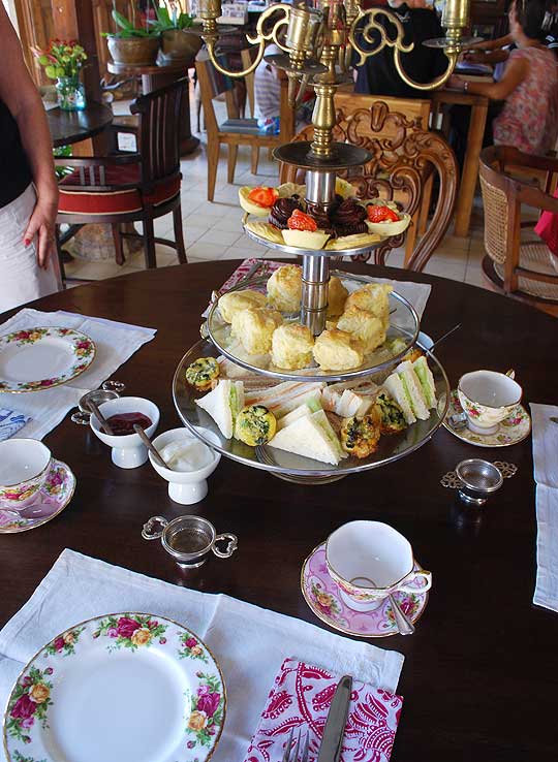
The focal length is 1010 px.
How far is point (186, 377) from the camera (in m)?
1.58
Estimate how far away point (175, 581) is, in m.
1.35
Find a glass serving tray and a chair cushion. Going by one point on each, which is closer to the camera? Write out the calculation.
Glass serving tray: pixel (290, 459), depth ≈ 141.9 cm
Chair cushion: pixel (112, 196), depth ≈ 323.5 cm
Comparison: 141.9 < 323.5
Answer: glass serving tray
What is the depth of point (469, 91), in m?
4.11
